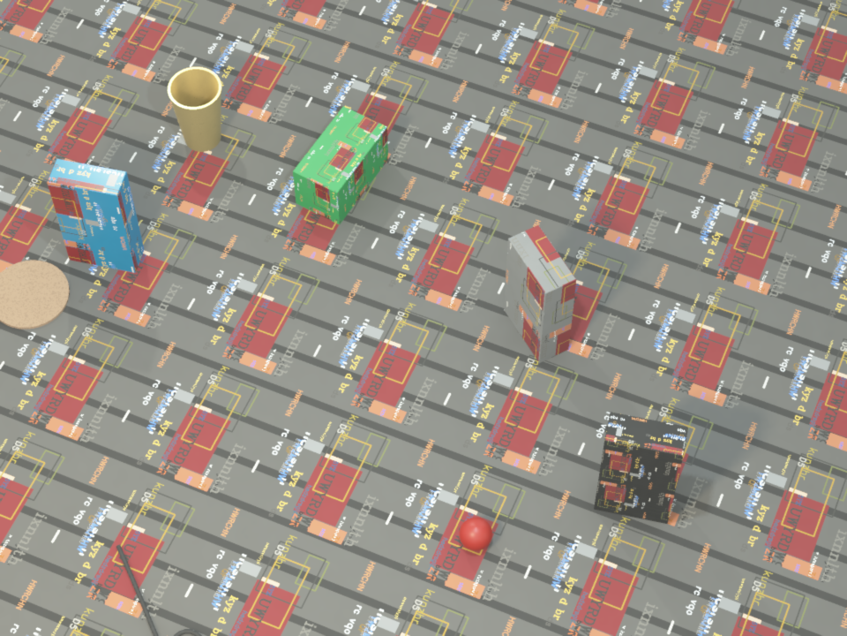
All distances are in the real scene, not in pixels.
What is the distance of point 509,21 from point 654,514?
0.80 m

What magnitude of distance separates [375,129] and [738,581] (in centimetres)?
75.4

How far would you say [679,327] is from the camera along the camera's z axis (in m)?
2.46

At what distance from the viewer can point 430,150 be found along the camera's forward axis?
2.61 m

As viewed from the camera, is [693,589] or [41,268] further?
[41,268]

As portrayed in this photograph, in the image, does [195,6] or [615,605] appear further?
[195,6]

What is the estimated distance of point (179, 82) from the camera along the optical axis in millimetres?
2557

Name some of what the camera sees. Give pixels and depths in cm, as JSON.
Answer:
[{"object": "box", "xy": [640, 467], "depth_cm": 221.2}, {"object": "ball", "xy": [475, 533], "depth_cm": 226.6}]

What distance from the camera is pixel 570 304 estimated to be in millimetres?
2348

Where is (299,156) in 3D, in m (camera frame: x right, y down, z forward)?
(-0.167, -0.217, 2.606)

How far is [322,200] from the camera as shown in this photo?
2521 mm

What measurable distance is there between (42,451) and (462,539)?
53.0 centimetres

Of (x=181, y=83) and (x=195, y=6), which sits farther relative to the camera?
(x=195, y=6)

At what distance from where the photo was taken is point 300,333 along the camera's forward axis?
245.8 centimetres

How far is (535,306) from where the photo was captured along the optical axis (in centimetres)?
235.3

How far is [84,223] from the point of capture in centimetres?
243.5

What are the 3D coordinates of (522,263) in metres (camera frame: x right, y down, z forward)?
(0.119, -0.065, 2.326)

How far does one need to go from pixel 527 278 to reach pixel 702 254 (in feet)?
0.99
